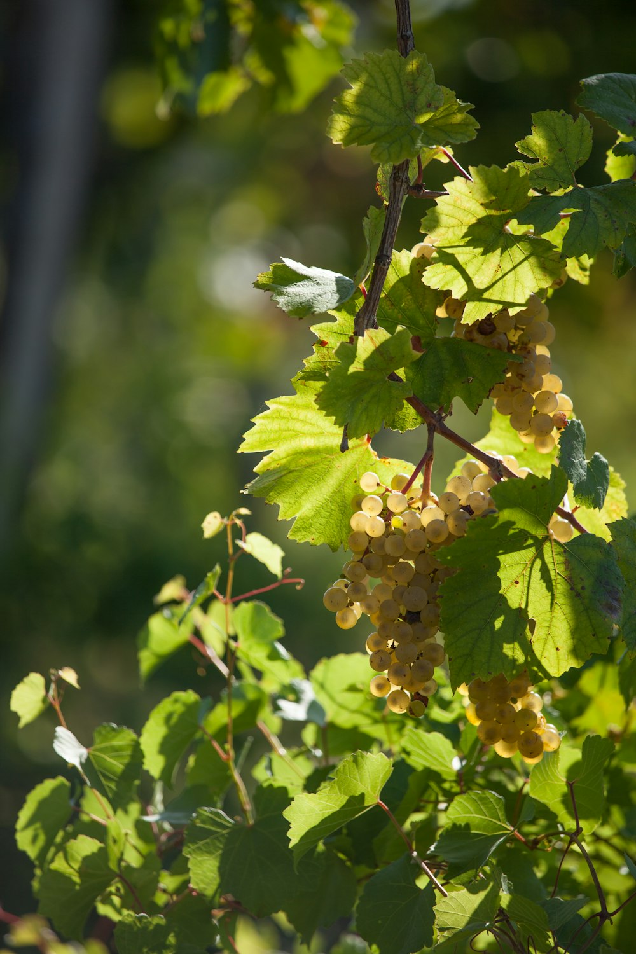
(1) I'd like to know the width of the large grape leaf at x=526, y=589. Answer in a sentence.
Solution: The true width of the large grape leaf at x=526, y=589 is 0.126 m.
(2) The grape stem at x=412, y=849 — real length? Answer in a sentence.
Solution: Along its longest axis, the grape stem at x=412, y=849 measures 0.076 m.
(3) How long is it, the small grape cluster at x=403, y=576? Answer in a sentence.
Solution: At full length, the small grape cluster at x=403, y=576 measures close to 0.141 m.
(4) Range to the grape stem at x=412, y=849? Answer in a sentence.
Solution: The distance between the lens and the grape stem at x=412, y=849 is 0.874 m.
